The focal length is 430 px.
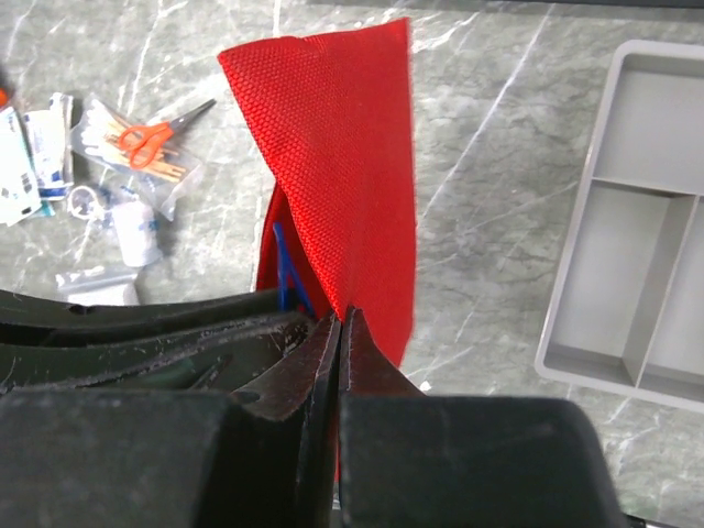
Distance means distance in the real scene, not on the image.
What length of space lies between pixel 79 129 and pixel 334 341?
1.342ft

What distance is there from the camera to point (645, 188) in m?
0.292

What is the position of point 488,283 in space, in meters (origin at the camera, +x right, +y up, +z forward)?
(0.105, -0.018, 0.353)

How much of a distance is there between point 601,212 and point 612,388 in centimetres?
13.0

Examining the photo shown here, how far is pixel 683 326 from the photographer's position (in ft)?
1.069

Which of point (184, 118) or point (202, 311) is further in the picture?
point (184, 118)

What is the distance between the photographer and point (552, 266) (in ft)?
1.113

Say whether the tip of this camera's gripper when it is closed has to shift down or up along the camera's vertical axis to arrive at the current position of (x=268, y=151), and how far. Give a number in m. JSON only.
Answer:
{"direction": "up", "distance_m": 0.046}

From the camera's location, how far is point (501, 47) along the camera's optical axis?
0.319 m

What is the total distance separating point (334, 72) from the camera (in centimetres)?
12.9

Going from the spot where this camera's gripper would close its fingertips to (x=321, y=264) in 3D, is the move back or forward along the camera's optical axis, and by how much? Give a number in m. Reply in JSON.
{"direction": "back", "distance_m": 0.030}

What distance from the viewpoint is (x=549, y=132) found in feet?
1.057

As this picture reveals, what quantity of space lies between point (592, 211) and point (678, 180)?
59 millimetres

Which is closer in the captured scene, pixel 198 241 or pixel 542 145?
pixel 542 145

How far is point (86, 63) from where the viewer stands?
15.69 inches

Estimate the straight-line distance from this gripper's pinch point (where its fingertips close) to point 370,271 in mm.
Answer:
21

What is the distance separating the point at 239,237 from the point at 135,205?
0.314 ft

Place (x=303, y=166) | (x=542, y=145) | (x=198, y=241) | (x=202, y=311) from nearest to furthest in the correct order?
1. (x=303, y=166)
2. (x=202, y=311)
3. (x=542, y=145)
4. (x=198, y=241)

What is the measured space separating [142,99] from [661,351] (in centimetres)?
48.9

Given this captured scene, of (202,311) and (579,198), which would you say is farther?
(579,198)

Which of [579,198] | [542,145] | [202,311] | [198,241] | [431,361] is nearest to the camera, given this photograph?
[202,311]

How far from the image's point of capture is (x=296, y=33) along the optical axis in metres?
0.350

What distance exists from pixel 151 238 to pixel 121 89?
140 mm

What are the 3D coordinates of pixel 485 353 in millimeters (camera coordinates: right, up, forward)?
(106, -78, 364)

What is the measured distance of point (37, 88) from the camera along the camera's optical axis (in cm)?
41.5

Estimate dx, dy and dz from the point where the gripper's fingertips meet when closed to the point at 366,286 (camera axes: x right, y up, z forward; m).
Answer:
(0.008, 0.009, 0.011)

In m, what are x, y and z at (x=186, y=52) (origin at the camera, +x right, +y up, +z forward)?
(-0.151, 0.183, 0.375)
